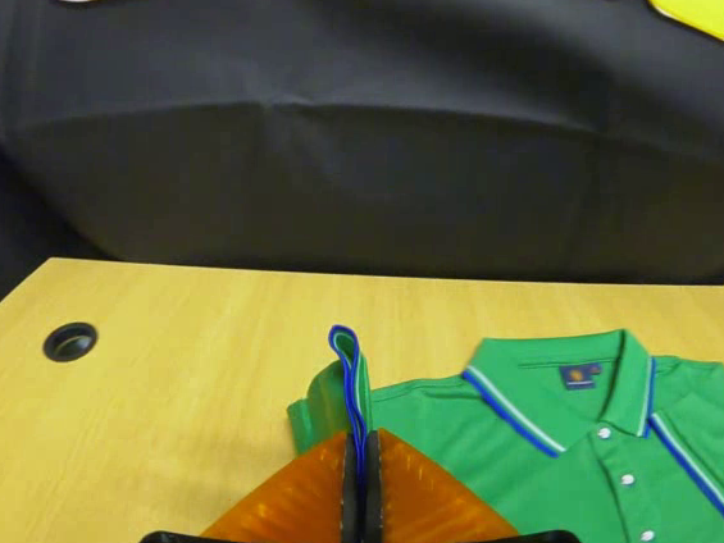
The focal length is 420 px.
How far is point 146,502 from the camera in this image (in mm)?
162

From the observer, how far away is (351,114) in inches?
12.56

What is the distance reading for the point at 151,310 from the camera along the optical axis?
1.066ft

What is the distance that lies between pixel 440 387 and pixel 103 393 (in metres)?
0.234

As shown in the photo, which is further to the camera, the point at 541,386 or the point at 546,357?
the point at 546,357

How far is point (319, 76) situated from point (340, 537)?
341mm

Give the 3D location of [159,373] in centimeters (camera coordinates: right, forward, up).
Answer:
(-14.5, 26.0, -8.2)

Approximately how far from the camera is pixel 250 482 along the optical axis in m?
0.185

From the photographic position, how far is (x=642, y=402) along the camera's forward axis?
230mm

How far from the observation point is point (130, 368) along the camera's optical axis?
25.9 cm

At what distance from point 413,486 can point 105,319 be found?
0.314 m

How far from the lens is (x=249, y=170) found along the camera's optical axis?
13.64 inches

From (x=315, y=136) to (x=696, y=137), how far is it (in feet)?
1.245

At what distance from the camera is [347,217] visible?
0.371m

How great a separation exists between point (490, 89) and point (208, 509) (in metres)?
0.387

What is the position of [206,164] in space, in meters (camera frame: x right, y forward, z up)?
(-0.141, 0.341, 0.110)

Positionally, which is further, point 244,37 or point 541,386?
point 244,37

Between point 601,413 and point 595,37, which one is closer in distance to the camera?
point 601,413

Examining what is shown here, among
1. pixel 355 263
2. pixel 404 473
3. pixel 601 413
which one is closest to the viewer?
pixel 404 473

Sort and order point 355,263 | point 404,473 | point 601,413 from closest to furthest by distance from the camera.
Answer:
point 404,473 → point 601,413 → point 355,263

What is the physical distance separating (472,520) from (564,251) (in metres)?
0.364

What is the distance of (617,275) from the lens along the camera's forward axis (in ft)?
1.298

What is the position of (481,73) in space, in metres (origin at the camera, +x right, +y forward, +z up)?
(0.098, 0.295, 0.188)
